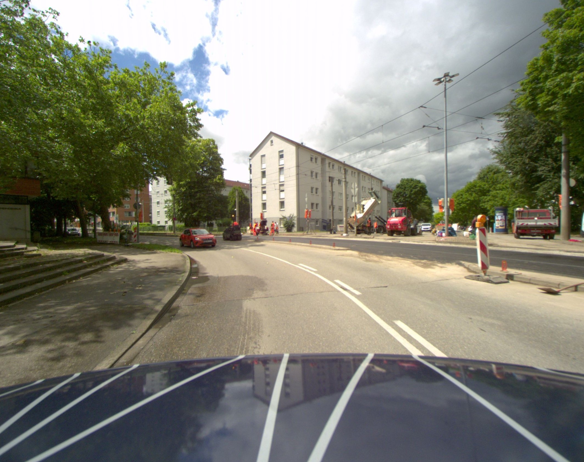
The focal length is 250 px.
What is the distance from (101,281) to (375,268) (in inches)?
336

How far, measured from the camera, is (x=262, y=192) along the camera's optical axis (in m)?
43.8

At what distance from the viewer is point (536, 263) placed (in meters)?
8.48

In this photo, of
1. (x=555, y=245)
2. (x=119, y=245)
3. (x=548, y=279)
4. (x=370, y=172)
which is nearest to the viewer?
(x=548, y=279)

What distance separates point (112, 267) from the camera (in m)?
9.22

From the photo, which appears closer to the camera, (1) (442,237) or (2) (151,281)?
(2) (151,281)

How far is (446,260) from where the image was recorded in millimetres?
9670

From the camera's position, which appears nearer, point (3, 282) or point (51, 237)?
point (3, 282)

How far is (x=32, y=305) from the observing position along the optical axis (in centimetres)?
498

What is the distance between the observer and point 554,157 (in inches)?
1079

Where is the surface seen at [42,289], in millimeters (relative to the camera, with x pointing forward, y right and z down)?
(5874, -5979, 1391)

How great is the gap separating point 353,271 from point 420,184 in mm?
69348

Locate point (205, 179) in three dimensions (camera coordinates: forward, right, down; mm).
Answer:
(47787, -16661, -9821)

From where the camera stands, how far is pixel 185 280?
24.8 ft

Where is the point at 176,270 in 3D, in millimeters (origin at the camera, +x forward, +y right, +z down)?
(9178, -4295, 1446)

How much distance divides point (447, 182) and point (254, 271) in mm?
17287

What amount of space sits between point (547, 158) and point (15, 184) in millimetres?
49686

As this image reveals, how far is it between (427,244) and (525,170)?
2695 cm

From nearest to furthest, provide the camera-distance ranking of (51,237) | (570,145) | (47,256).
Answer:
(47,256), (570,145), (51,237)

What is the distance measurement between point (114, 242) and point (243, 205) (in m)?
55.9

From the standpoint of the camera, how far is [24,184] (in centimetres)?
1870

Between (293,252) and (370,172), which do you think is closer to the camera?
(293,252)

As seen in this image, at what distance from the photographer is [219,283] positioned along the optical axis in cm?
743
